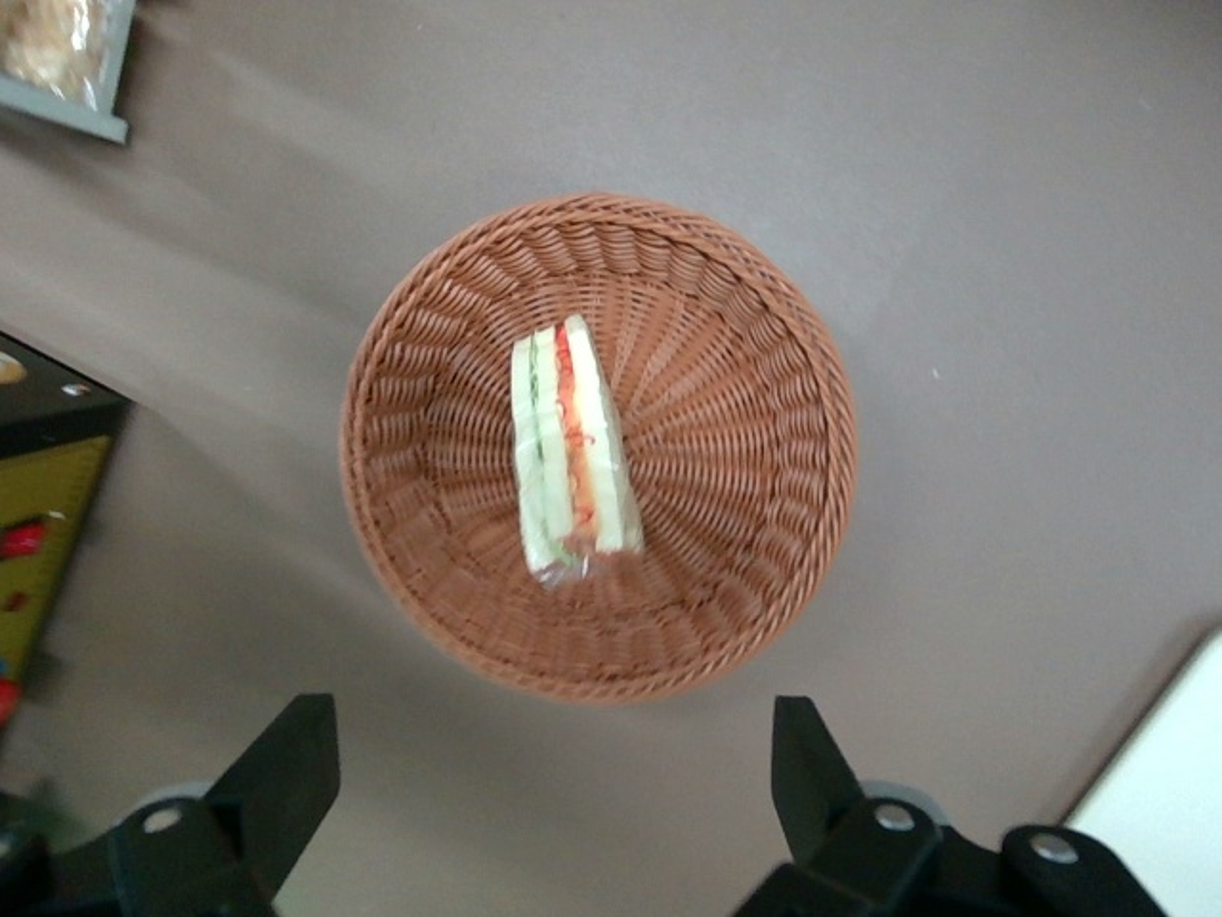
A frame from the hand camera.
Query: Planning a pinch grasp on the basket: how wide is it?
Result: ~28.9 centimetres
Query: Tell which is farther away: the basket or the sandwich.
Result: the basket
